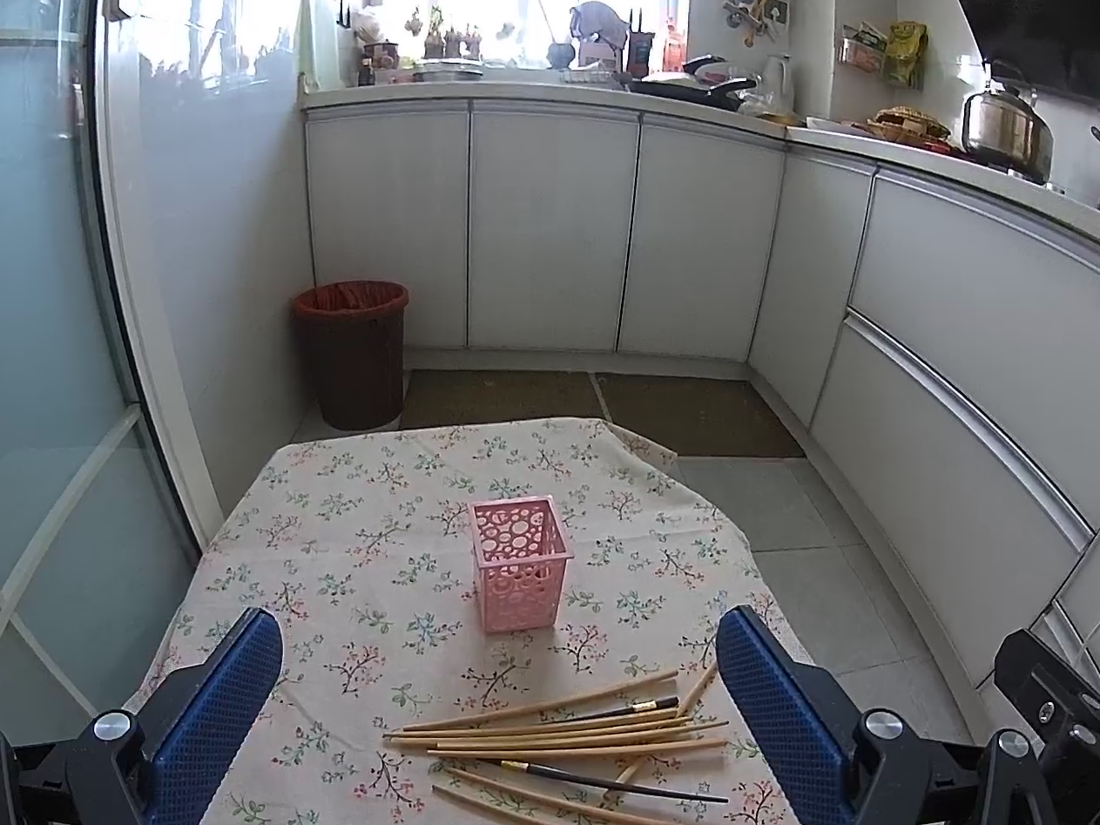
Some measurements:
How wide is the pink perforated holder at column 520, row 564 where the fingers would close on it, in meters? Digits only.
0.076
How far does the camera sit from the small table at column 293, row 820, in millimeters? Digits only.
313
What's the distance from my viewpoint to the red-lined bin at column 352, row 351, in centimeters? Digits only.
110.1
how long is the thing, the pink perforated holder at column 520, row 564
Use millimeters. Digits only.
125
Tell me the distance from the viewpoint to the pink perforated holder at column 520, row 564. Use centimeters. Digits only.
42.0
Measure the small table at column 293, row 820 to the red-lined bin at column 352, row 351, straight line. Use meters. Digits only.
0.951
